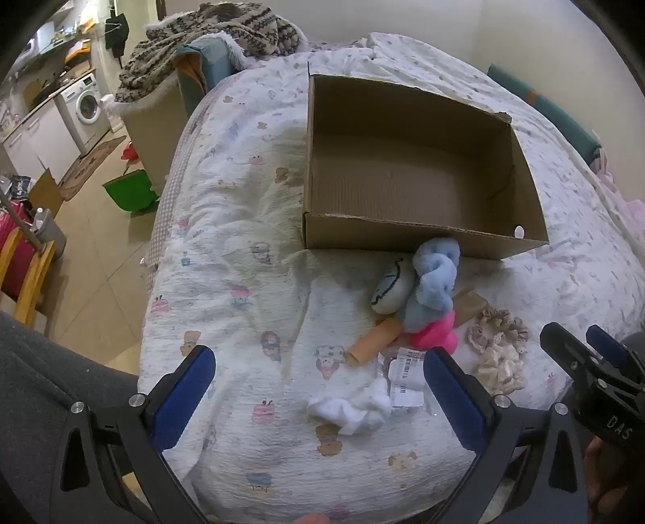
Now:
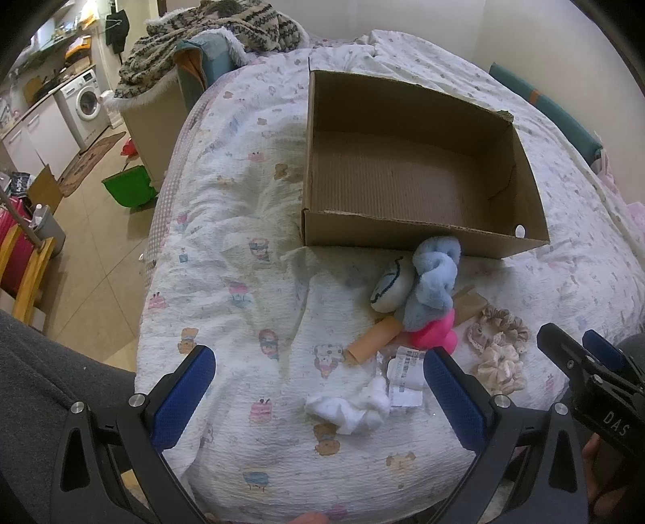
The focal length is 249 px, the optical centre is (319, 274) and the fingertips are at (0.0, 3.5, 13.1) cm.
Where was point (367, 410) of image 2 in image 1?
[369, 410]
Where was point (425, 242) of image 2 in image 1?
[424, 243]
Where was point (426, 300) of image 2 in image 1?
[426, 301]
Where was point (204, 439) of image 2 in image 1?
[207, 440]
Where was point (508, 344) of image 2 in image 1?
[509, 344]
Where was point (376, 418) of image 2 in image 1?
[377, 418]
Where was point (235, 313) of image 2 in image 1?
[237, 316]
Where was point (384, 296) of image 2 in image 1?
[384, 298]
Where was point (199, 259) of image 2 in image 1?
[201, 262]
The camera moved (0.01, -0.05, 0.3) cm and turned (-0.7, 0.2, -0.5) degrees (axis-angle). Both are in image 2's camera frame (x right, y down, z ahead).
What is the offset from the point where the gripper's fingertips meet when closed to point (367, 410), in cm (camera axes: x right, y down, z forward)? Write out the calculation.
In image 1: (369, 410)
Lens distortion: too large to triangulate
Depth ≈ 15.5 cm
Right of the camera ≈ 3.4 cm
Down from the camera ≈ 9.6 cm
Offset = (right, down, depth) - fingertips = (3.4, 9.6, 15.5) - (0.0, 3.5, 13.1) = (3.4, 6.1, 2.4) cm
Between the fingers? no
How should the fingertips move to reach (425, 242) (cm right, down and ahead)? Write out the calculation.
In image 1: (424, 243)
Lens distortion: small
Without the rotation = (424, 243) rotated by (0.7, -0.2, 0.5) degrees = (423, 241)
Disparity in x = 423 - 425 = -2 px, too small to triangulate
Depth ≈ 20.3 cm
Right of the camera ≈ 9.3 cm
Down from the camera ≈ -2.8 cm
Offset = (right, down, depth) - fingertips = (9.3, -2.8, 20.3) - (0.0, 3.5, 13.1) = (9.3, -6.3, 7.2) cm
Between the fingers? no
